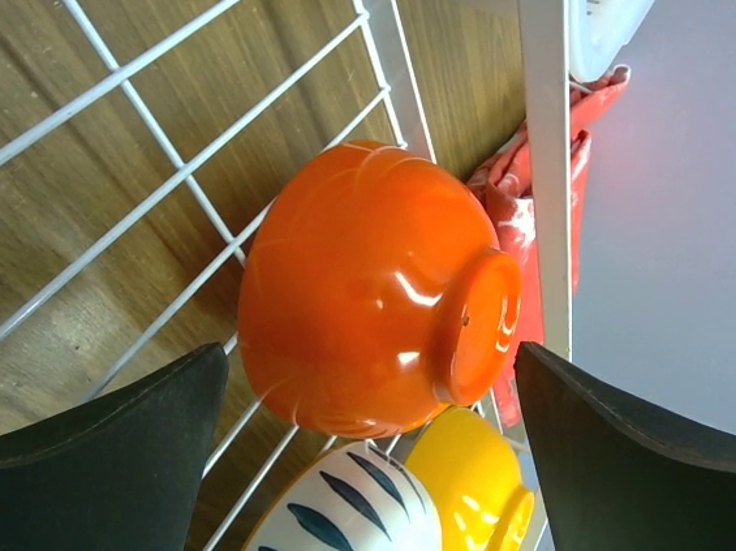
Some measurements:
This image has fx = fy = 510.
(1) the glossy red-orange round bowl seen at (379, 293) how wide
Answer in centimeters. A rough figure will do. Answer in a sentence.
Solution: The real width of the glossy red-orange round bowl seen at (379, 293) is roughly 9 cm.
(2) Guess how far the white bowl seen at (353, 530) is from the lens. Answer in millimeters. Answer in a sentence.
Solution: The white bowl seen at (353, 530) is at a depth of 184 mm.
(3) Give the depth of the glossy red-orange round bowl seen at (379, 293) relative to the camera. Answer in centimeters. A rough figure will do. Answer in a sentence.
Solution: The range from the camera to the glossy red-orange round bowl seen at (379, 293) is 14 cm.
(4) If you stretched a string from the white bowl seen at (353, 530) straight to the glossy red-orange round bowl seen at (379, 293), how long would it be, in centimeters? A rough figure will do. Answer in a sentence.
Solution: In the real scene, the white bowl seen at (353, 530) and the glossy red-orange round bowl seen at (379, 293) are separated by 10 cm, point to point.
